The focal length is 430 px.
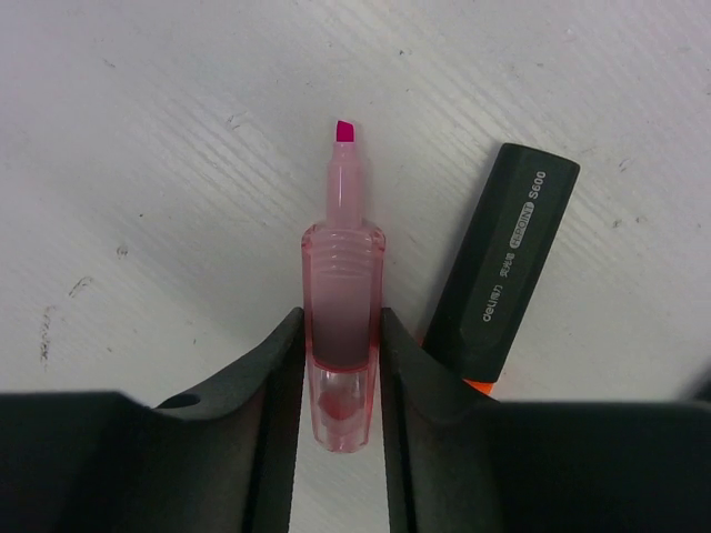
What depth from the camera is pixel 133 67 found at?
0.131 m

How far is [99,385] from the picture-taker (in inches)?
6.52

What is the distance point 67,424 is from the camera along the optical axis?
0.110 feet

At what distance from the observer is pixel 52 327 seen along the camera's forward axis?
15.9 centimetres

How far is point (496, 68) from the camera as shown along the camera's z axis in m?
0.126

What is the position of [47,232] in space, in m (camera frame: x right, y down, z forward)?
(-0.109, -0.013, 0.149)

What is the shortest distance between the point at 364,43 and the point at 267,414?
106 millimetres

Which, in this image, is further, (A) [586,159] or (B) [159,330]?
(B) [159,330]

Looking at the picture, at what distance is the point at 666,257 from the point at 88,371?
210 mm

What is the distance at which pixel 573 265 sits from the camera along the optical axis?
14.2 cm

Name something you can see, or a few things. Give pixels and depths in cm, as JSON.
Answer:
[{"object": "black-capped orange highlighter", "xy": [506, 261], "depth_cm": 12.9}, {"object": "uncapped pink highlighter", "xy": [342, 268], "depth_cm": 13.4}]

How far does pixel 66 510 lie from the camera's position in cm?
3.1

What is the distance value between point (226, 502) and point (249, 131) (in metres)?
0.107

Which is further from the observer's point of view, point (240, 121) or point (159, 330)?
point (159, 330)

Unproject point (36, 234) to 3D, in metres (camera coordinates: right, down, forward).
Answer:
(-0.114, -0.012, 0.149)

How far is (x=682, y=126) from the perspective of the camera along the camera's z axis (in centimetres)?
12.8

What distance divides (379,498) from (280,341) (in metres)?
0.098
